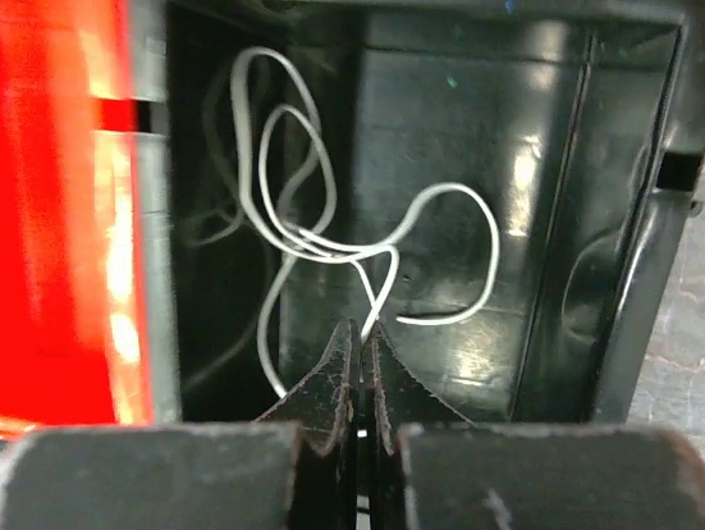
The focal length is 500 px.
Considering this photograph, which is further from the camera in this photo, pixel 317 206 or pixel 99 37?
pixel 317 206

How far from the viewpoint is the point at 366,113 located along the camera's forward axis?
0.176 metres

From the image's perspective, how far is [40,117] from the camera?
0.668ft

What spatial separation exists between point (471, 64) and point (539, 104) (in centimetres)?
2.6

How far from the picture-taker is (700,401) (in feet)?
0.592

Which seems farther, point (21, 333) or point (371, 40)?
point (21, 333)

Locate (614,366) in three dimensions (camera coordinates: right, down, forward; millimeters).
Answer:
(57, 22, 106)

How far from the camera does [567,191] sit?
166 mm

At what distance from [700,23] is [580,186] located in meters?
0.077

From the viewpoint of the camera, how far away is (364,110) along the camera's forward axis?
0.176m

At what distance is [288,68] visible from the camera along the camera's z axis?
170mm

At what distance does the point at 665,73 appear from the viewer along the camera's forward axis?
0.293ft

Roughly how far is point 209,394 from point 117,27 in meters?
0.099

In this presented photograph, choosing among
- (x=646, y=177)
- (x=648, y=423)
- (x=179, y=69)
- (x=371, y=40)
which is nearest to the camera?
(x=646, y=177)

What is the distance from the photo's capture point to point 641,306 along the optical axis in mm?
101

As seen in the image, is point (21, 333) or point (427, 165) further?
point (21, 333)

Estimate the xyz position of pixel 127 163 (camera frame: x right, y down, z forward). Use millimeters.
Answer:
(-52, -24, 118)

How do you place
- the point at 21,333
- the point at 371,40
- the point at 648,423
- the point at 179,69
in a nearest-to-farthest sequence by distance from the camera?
the point at 179,69 < the point at 371,40 < the point at 648,423 < the point at 21,333

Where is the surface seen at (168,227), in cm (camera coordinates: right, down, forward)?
(-4.4, -0.9, 12.2)

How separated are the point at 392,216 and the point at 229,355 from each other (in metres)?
0.075

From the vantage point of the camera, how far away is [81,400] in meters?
0.211

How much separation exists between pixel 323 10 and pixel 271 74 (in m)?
0.055

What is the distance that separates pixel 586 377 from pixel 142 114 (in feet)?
0.385
